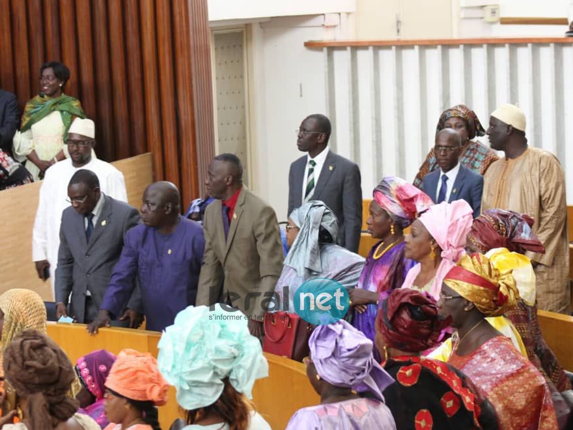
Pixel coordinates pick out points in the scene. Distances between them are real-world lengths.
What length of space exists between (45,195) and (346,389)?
823 centimetres

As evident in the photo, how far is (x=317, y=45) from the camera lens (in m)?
23.3

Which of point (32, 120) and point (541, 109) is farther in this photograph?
point (541, 109)

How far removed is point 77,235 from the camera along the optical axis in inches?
478

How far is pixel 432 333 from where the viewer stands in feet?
23.0

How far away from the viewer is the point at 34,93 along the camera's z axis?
18522 millimetres

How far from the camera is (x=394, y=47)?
2220 cm

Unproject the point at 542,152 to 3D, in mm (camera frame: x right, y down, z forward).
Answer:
(1737, -427, 13188)

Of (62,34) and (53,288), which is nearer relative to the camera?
(53,288)

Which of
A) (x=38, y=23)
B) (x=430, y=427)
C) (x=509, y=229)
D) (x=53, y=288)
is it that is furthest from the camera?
(x=38, y=23)

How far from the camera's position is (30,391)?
19.6 ft

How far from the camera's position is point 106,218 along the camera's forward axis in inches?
480

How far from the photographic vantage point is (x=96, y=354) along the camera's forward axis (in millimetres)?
8067

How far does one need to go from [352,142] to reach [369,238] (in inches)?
273

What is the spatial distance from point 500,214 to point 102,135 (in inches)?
372

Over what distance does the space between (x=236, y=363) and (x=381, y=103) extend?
16.5m

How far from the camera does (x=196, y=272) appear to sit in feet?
38.4

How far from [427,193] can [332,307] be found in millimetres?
3953

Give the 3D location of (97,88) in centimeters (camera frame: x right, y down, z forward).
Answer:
(-180, -120, 1850)

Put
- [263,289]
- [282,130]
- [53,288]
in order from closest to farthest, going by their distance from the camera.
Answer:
[263,289]
[53,288]
[282,130]

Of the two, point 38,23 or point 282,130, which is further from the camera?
point 282,130

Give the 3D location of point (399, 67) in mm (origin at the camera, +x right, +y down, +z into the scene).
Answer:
(1299, -1696, 22301)

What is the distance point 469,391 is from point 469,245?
8.89ft
